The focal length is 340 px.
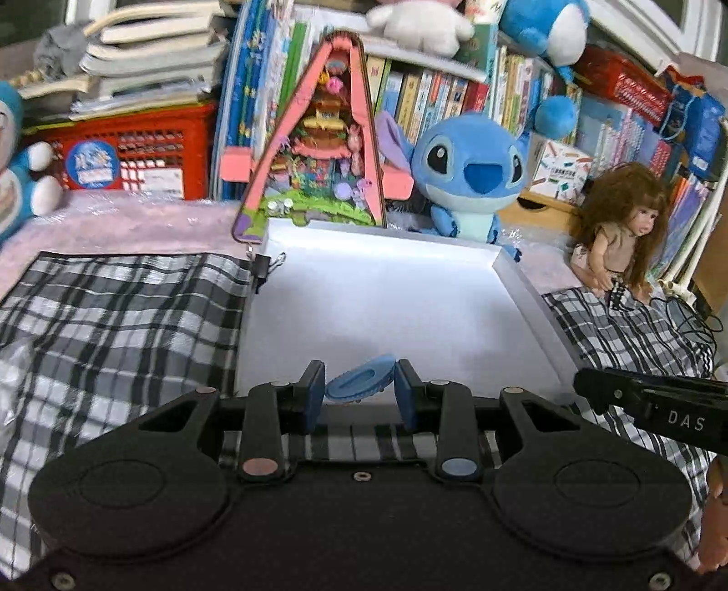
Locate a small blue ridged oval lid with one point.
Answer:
(360,384)

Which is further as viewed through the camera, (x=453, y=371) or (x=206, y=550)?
(x=453, y=371)

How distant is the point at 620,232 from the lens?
44.8 cm

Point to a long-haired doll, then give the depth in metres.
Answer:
(624, 232), 0.444 metres

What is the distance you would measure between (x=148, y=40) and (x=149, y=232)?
0.245 m

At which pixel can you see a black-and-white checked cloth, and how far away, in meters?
[114, 309], 0.248 meters

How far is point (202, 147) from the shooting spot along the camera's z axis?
1.228 ft

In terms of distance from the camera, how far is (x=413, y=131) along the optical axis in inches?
18.16

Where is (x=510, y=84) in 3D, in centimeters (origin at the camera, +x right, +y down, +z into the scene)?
(24.1, -32.7, 44.2)

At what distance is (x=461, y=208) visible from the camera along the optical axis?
1.289 ft

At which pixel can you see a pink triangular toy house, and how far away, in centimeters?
[319, 137], 33.2 centimeters

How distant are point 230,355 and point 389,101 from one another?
410 millimetres

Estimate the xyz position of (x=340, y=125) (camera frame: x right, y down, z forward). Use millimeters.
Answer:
(-22, -168, 328)

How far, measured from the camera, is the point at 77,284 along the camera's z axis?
10.03 inches

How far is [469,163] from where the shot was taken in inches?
13.62

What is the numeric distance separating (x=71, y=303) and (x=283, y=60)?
36.6 centimetres

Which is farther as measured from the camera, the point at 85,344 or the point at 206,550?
the point at 85,344

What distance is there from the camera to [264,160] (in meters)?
0.324

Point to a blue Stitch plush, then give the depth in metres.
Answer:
[469, 173], 0.352 metres

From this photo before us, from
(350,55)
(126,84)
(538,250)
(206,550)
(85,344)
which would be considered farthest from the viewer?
(538,250)

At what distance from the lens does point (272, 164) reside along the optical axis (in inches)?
13.67

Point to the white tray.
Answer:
(378, 300)

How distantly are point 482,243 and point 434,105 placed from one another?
0.214 metres
